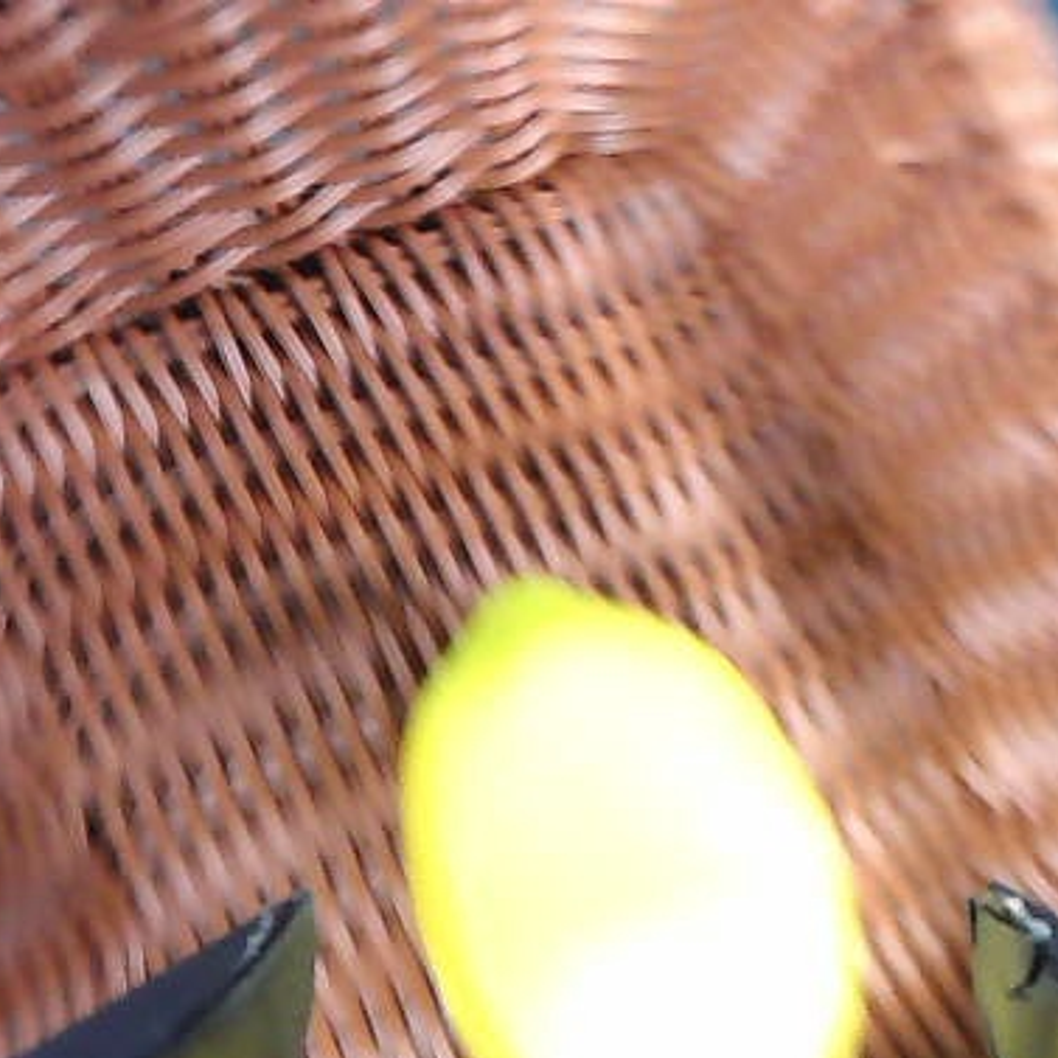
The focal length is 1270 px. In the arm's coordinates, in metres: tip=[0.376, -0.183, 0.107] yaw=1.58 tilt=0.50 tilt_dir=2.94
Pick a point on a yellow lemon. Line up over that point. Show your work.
Yellow lemon: at (638, 902)
Where the gripper would land: (629, 952)
Offset right in the picture ≈ 0.001 m
Offset up in the picture ≈ 0.006 m
Picture right, in the arm's axes = (cos(yaw), sin(yaw)) = (cos(1.58), sin(1.58)) = (-0.009, 1.000)
Picture up, in the arm's axes = (-sin(yaw), cos(yaw)) = (-1.000, -0.009)
Move = offset right × picture right + offset up × picture up = 0.001 × (-0.009, 1.000) + 0.006 × (-1.000, -0.009) = (-0.006, 0.001) m
Target = tip + move = (0.376, -0.183) + (-0.006, 0.001) = (0.370, -0.182) m
Length of the move = √((-0.006)² + 0.001²) = 0.006 m
Lined up to begin with (within 0.02 m)? 0.006 < 0.02, so yes
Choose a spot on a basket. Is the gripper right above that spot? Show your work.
Basket: at (290, 422)
Where the gripper would land: (629, 952)
Offset right in the picture ≈ -0.051 m
Offset up in the picture ≈ 0.081 m
Picture right, in the arm's axes = (cos(yaw), sin(yaw)) = (cos(1.58), sin(1.58)) = (-0.009, 1.000)
Picture up, in the arm's axes = (-sin(yaw), cos(yaw)) = (-1.000, -0.009)
Move = offset right × picture right + offset up × picture up = -0.051 × (-0.009, 1.000) + 0.081 × (-1.000, -0.009) = (-0.081, -0.052) m
Target = tip + move = (0.376, -0.183) + (-0.081, -0.052) = (0.295, -0.235) m
Length of the move = √((-0.081)² + (-0.052)²) = 0.096 m
Lined up (within 0.02 m)? 0.096 ≥ 0.02, so no
